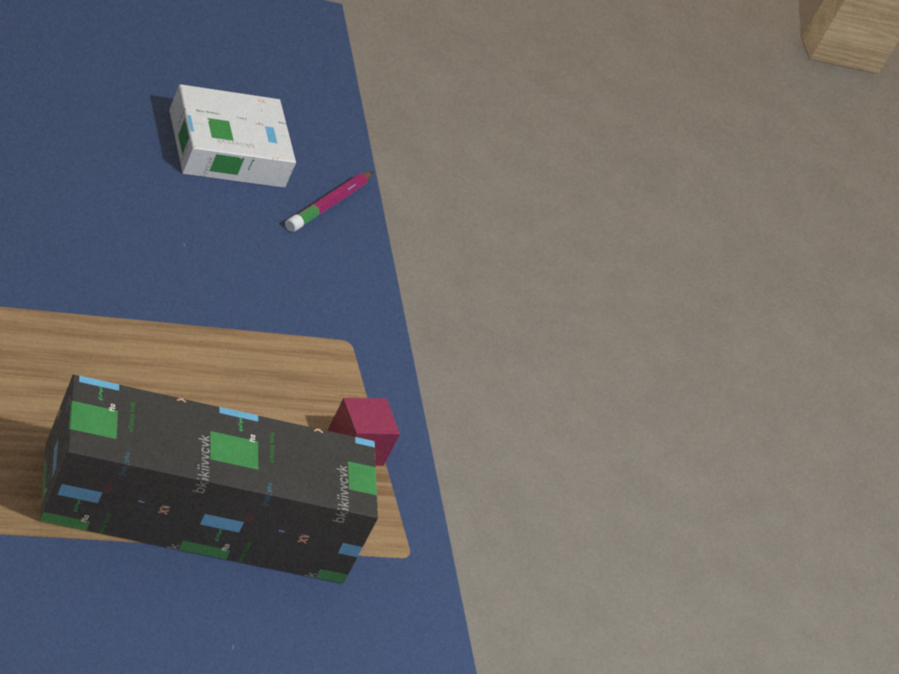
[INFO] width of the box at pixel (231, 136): 0.09 metres
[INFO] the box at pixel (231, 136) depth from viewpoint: 1.96 metres
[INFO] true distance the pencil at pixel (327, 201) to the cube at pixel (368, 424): 0.26 metres
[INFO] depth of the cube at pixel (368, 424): 1.78 metres
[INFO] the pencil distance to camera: 1.98 metres
